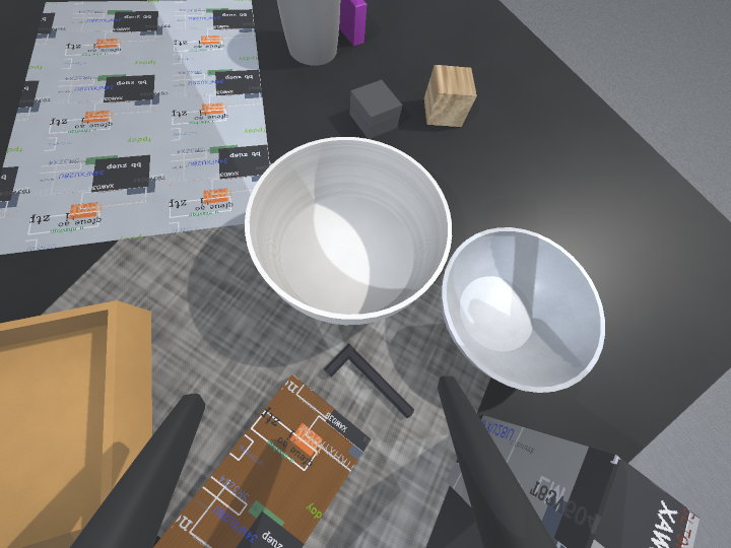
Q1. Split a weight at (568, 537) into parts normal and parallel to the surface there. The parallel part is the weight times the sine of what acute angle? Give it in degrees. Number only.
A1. 90

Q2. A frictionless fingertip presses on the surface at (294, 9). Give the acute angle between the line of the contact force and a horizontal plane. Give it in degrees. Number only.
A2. 2

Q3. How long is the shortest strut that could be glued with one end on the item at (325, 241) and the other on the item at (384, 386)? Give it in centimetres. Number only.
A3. 1.6

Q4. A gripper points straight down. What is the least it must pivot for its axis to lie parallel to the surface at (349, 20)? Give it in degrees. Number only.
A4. 0

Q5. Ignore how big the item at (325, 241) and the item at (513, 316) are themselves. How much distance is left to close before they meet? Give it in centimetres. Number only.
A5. 0.7

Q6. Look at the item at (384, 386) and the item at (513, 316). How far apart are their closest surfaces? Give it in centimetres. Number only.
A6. 5.0

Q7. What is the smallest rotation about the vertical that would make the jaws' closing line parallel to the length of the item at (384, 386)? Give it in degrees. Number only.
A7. 47

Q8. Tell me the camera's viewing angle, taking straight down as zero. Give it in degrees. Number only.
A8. 20

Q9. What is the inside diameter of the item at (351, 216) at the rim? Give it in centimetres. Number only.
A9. 12.1

